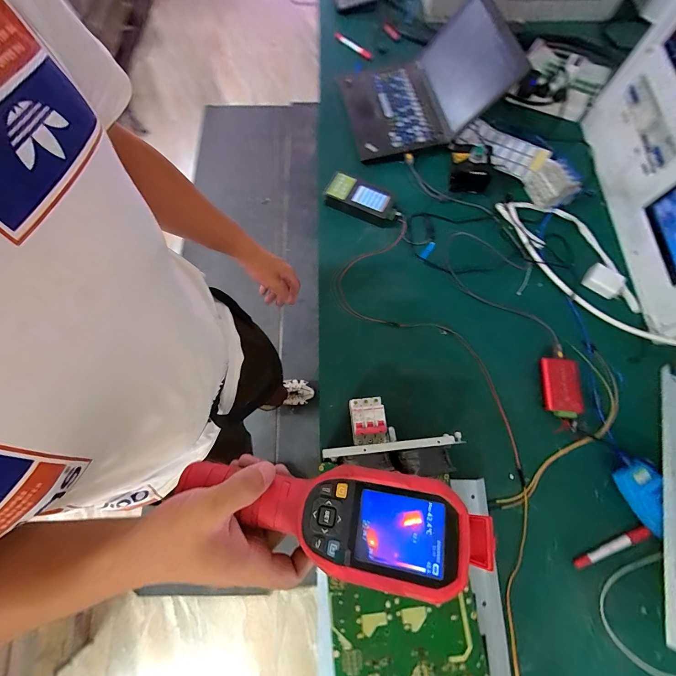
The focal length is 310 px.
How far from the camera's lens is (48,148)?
186mm

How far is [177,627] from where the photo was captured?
1.148 m

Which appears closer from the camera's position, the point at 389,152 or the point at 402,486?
the point at 402,486

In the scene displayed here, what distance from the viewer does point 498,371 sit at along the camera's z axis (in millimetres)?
598

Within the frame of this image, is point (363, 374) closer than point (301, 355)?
Yes

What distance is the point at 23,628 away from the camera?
0.223 metres

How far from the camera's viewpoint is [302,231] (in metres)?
1.656

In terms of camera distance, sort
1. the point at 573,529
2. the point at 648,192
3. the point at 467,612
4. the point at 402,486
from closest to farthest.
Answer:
the point at 402,486, the point at 467,612, the point at 573,529, the point at 648,192

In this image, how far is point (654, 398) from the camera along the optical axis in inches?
22.17

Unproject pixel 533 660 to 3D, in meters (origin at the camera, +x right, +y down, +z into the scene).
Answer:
(0.291, 0.480, 0.467)

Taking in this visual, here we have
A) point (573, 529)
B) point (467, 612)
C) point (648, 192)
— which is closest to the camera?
point (467, 612)

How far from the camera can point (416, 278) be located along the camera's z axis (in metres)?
0.678

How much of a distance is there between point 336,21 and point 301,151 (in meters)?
0.871

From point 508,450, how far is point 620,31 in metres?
1.217

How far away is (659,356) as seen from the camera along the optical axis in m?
0.586

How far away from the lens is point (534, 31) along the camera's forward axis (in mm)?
914

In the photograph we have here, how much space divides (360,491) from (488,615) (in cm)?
41.9

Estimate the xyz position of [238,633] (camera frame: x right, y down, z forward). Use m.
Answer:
(-0.367, 1.089, 1.154)

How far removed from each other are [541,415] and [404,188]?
0.559m

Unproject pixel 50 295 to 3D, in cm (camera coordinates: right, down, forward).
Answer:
(-17.9, -2.7, 19.5)

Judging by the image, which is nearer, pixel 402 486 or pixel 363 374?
pixel 402 486

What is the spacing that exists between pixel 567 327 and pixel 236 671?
158.4 centimetres

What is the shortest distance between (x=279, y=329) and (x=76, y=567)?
4.234 ft
